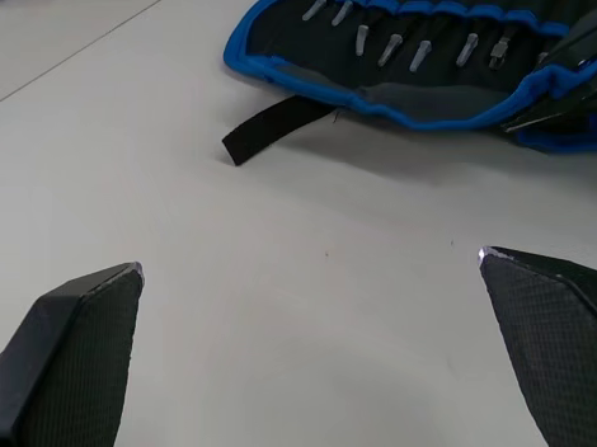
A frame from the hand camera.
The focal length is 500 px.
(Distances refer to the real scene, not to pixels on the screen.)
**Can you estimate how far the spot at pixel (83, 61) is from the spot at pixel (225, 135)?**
Just about 10.3 cm.

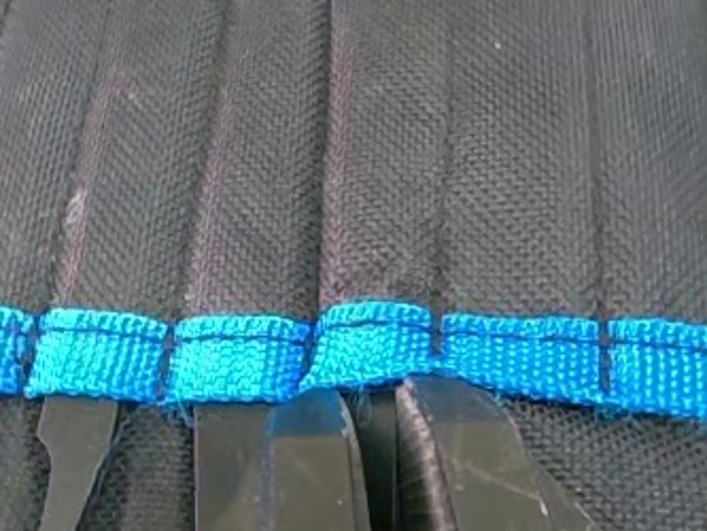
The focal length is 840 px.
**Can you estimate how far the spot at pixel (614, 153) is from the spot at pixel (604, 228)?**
Just about 1.2 cm.

